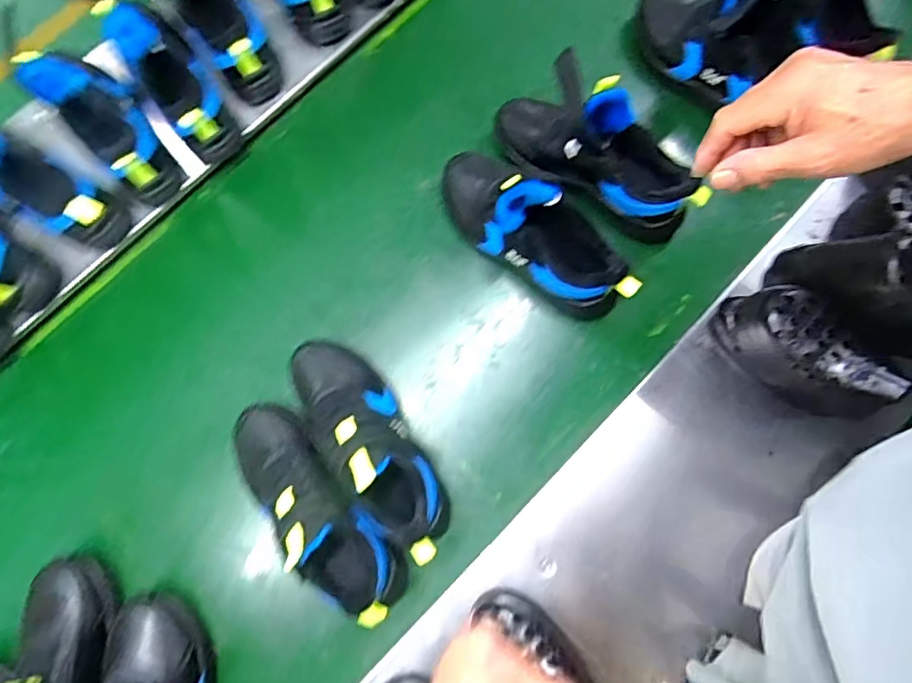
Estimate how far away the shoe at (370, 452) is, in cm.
60.4
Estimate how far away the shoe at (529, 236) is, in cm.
62.5
